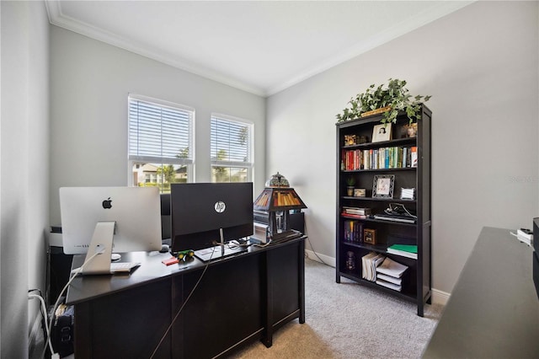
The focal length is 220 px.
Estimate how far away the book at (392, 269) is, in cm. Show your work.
Opposite edges: (380, 264), (403, 274)
Actual size: about 27.1 cm
Apparent size = sqrt((403 - 380)^2 + (274 - 264)^2) = 25 px
Distance from the camera = focal length * actual size / apparent size = 220 * 27.1 / 25 = 238.5 cm
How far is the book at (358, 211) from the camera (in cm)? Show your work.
Opposite edges: (342, 210), (370, 212)
Actual size: about 34.3 cm
Apparent size = sqrt((370 - 342)^2 + (212 - 210)^2) = 28 px
Distance from the camera = focal length * actual size / apparent size = 220 * 34.3 / 28 = 269.5 cm
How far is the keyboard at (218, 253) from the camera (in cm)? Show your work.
Opposite edges: (197, 258), (247, 246)
Actual size: about 35.0 cm
Apparent size = sqrt((247 - 197)^2 + (258 - 246)^2) = 51 px
Distance from the camera = focal length * actual size / apparent size = 220 * 35.0 / 51 = 151.0 cm
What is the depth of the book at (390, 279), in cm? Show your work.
Opposite edges: (376, 275), (401, 282)
Actual size: about 27.5 cm
Apparent size = sqrt((401 - 376)^2 + (282 - 275)^2) = 26 px
Distance from the camera = focal length * actual size / apparent size = 220 * 27.5 / 26 = 232.7 cm
